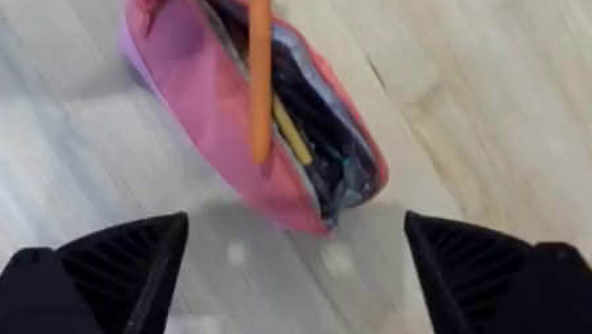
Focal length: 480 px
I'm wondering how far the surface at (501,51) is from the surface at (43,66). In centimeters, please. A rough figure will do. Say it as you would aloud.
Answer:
Thirty-seven centimetres.
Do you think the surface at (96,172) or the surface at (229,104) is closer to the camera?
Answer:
The surface at (229,104).
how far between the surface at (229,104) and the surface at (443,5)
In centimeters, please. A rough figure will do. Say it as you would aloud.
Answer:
Twenty-two centimetres.
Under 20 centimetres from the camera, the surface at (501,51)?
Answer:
No.
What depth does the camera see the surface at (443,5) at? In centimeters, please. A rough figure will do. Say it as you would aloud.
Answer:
Forty-two centimetres.
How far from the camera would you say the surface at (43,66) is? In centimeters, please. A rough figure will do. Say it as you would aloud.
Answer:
Thirty-seven centimetres.
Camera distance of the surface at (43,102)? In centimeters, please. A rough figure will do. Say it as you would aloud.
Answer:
Thirty-seven centimetres.
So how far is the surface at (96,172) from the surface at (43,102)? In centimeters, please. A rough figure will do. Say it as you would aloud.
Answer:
Seven centimetres.
